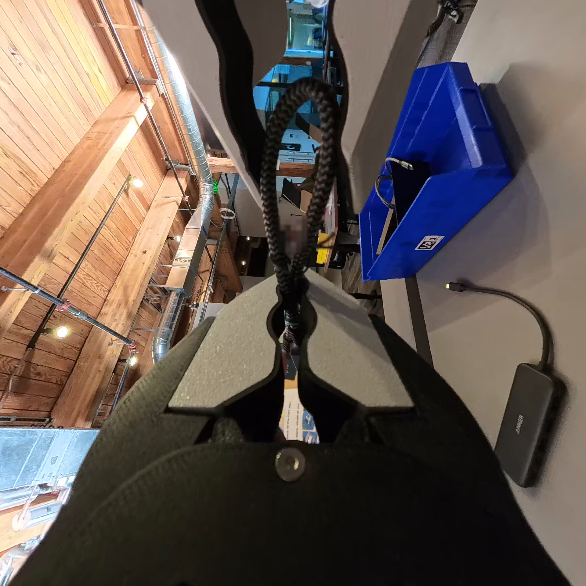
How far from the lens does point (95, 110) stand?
2840 mm

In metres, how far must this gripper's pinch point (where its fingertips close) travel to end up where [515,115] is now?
0.36

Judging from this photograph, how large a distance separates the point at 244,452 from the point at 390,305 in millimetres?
645

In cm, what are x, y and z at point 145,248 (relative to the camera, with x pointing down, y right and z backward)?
(-64.4, -212.6, -354.2)

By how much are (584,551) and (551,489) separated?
4.0cm

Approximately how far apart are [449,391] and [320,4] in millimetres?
1709

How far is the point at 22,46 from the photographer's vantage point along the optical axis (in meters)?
2.07

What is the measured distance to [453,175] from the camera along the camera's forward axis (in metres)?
0.28

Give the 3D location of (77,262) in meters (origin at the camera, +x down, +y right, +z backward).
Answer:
(-0.339, -2.380, -2.717)

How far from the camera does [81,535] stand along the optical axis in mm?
41

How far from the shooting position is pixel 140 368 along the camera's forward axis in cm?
389.6

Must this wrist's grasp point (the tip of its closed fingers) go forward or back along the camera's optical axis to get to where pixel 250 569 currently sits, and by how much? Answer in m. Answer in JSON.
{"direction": "back", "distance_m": 0.105}

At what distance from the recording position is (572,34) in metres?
0.23

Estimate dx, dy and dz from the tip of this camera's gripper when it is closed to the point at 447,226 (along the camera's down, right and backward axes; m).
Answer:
(-0.088, 0.227, -0.220)

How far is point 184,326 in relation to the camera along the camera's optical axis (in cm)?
461.6

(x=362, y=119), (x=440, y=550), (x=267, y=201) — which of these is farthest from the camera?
(x=267, y=201)

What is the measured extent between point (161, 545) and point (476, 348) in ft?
1.30

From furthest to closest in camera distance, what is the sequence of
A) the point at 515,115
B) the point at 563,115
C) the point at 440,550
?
the point at 515,115 → the point at 563,115 → the point at 440,550

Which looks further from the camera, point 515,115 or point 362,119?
point 515,115

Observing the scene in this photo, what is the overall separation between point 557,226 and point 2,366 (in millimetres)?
3337

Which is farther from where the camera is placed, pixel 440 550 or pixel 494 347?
pixel 494 347

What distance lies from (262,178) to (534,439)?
334mm

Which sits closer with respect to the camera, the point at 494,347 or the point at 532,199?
the point at 532,199

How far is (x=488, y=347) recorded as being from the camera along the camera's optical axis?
0.31 m

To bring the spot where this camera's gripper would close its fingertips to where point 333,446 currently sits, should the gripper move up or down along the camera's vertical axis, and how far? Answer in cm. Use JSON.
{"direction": "down", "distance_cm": 4.3}

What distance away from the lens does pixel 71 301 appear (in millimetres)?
2678

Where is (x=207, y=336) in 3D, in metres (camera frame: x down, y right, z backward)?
(0.015, -0.029, -0.084)
